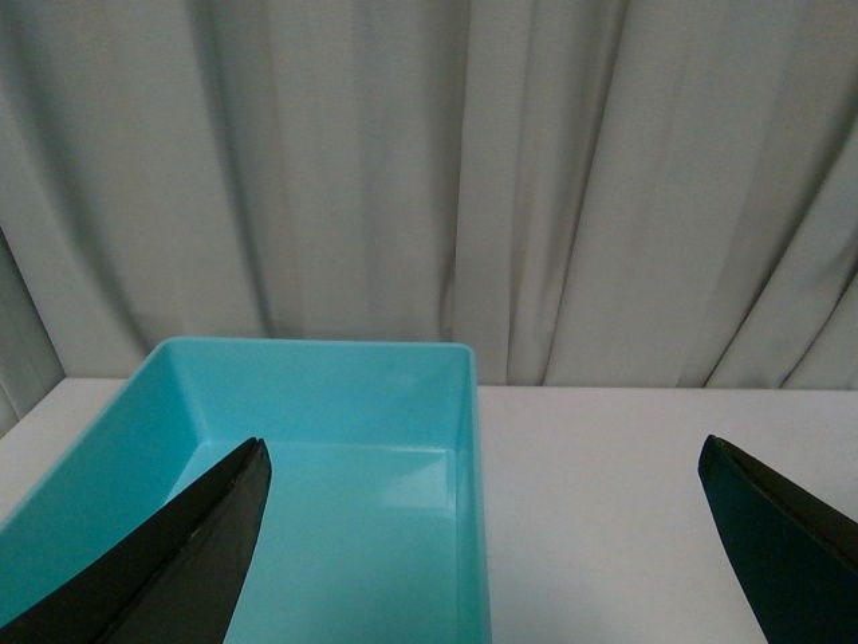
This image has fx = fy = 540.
How big a vertical shift, in the gripper's own frame, aims the gripper at the turquoise bin @ x=472, y=443? Reply in plain English.

Just 5.7 inches down.

Please tell me the depth of the turquoise bin @ x=472, y=443 as seen from the camera. Reply in plain English.

About 12.3 inches from the camera.

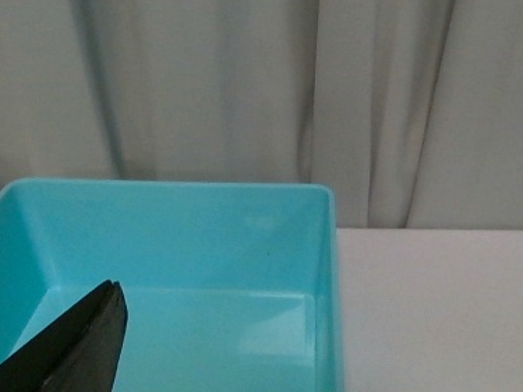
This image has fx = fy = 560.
Please tell me the depth of the teal box @ x=327, y=244 as seen from the camera. Reply in plain English.

About 14.8 inches from the camera.

